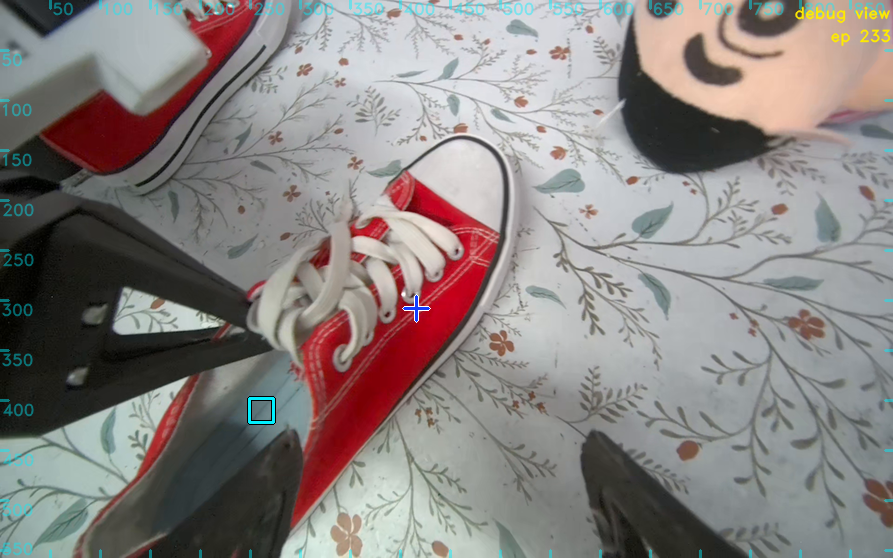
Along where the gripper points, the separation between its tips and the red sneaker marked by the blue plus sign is 6.5 centimetres.
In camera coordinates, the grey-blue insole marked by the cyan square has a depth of 15.1 centimetres.
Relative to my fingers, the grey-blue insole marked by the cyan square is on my left.
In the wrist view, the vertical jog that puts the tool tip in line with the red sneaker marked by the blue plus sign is 0.7 centimetres up.
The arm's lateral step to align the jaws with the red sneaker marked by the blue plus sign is 1.4 centimetres left.
